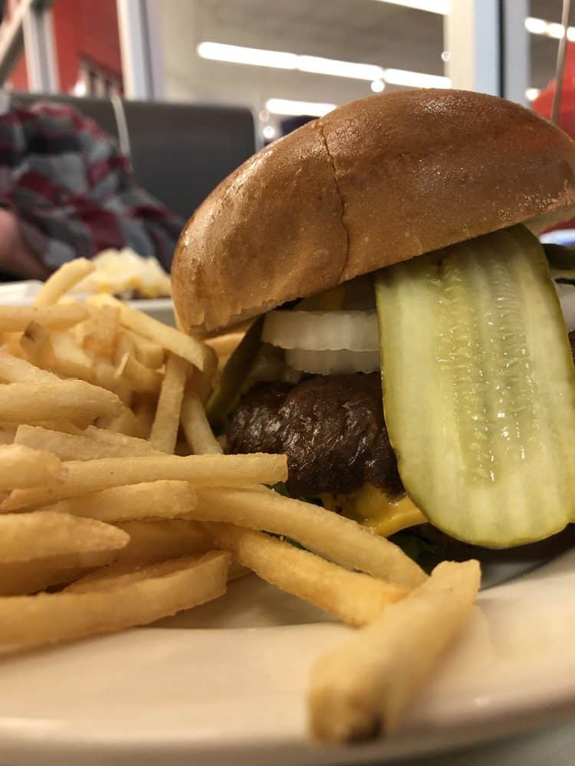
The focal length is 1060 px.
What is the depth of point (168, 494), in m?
0.22
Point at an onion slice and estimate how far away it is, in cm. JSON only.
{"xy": [323, 330], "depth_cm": 27.4}
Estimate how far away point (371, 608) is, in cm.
19.6
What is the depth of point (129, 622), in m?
0.21
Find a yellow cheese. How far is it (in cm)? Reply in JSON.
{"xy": [376, 509], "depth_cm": 25.7}
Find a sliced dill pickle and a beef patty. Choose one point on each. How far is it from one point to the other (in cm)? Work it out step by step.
Sliced dill pickle: at (234, 378), depth: about 31.8 cm
Beef patty: at (320, 432), depth: about 26.8 cm
Offset in the image plane: about 2.8 cm
Depth offset = 31.8 - 26.8 = 5.0 cm
Distance = sqrt(offset in the image plane^2 + depth offset^2) = sqrt(2.8^2 + 5.0^2) = 5.7 cm
